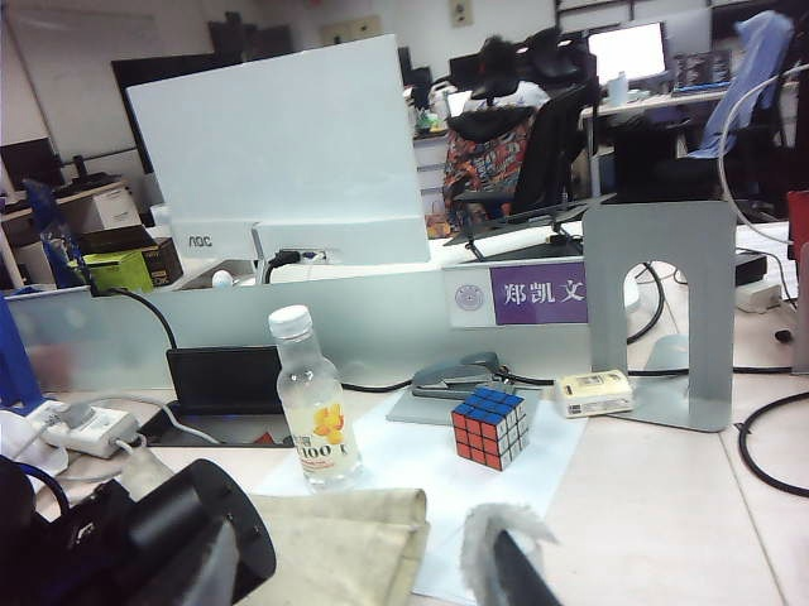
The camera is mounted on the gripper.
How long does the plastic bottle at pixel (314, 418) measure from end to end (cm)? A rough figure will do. 20 cm
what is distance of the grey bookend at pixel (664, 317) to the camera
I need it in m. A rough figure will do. 0.86 m
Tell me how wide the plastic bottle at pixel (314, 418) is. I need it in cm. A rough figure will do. 6 cm
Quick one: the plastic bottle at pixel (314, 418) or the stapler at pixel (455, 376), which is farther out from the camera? The stapler
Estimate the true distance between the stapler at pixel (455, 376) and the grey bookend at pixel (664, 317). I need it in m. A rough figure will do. 0.35 m
